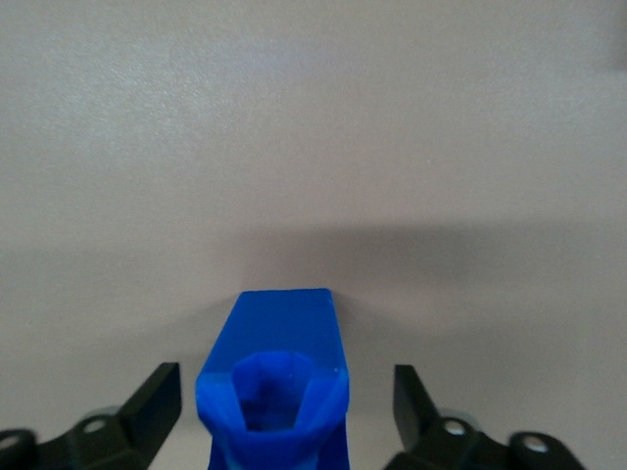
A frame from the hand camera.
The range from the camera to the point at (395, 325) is 18.9 centimeters.
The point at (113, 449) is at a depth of 8.6 centimeters.
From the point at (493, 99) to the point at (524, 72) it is 1.8 centimeters.
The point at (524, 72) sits 17.0 centimeters from the camera.
